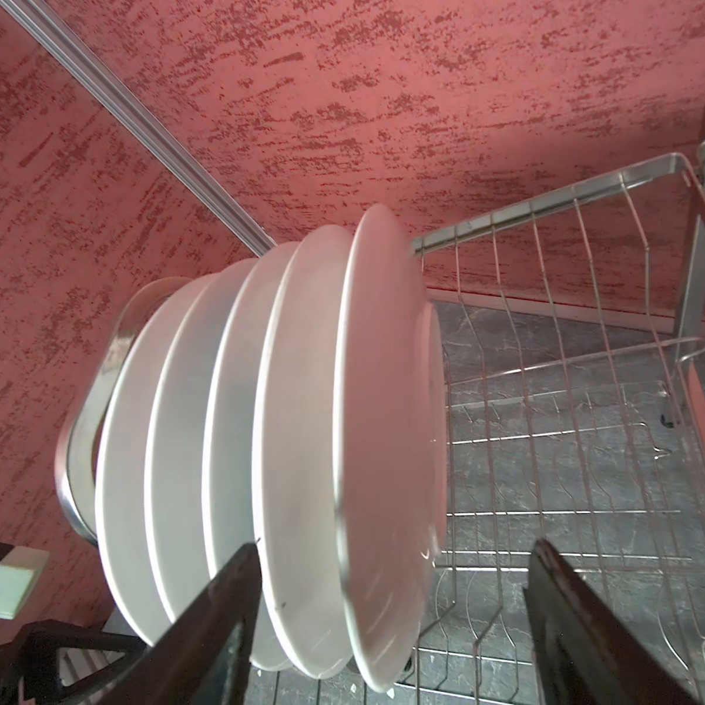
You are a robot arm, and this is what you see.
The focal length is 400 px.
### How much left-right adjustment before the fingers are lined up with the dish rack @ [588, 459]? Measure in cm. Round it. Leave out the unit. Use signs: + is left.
-23

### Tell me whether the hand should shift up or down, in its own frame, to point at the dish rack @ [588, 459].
down

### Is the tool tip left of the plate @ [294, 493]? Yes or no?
no

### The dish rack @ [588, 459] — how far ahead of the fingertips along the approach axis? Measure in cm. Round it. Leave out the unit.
29

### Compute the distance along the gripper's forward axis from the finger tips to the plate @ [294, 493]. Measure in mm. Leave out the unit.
20

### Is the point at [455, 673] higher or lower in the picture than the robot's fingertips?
lower

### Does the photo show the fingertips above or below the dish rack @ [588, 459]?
below

